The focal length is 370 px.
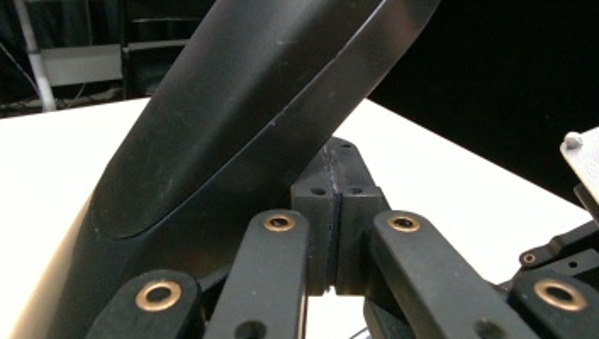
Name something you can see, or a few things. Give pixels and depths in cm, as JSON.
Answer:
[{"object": "raised cover", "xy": [260, 92], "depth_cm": 7.7}]

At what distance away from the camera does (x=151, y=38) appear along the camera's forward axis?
6.416 feet

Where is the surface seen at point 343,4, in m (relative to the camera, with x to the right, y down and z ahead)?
(0.009, -0.034, 0.074)

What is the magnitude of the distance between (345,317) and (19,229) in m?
0.25

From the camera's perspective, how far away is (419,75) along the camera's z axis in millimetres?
1245

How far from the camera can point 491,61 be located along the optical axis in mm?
1037

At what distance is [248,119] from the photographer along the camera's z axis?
0.08 meters

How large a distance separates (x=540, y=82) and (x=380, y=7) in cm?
107.2

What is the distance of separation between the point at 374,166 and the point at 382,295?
0.33 metres

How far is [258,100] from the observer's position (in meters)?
0.08

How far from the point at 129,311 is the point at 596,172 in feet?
0.51

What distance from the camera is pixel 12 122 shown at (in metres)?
0.42

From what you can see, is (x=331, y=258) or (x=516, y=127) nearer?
(x=331, y=258)

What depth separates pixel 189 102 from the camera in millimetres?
83

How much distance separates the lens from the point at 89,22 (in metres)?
1.75

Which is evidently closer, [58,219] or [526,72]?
[58,219]

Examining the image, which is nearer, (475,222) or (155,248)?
(155,248)

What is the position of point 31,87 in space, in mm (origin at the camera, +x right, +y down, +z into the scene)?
(-1271, -390, 1714)
